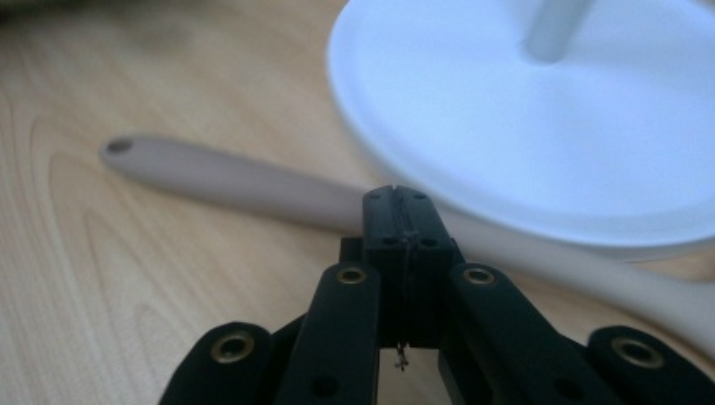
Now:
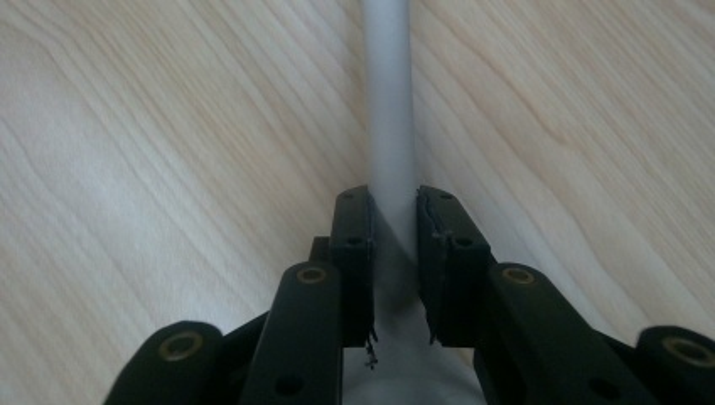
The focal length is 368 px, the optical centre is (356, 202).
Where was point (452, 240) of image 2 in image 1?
on the gripper
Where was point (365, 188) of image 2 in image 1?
moved
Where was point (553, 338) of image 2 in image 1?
on the gripper
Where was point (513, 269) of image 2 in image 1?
on the gripper
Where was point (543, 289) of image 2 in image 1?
on the gripper
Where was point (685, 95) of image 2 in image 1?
out of view
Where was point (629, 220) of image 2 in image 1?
out of view
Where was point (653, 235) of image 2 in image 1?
out of view
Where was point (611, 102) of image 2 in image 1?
out of view
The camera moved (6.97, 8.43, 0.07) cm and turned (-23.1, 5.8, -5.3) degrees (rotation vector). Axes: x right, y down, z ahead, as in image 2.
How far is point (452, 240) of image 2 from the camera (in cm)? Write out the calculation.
Same point in image 1: it moves with the camera, so can't triangulate
Depth ≈ 7.5 cm
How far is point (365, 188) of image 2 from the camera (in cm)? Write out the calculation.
Same point in image 1: it moved, so can't triangulate
Depth ≈ 9.8 cm
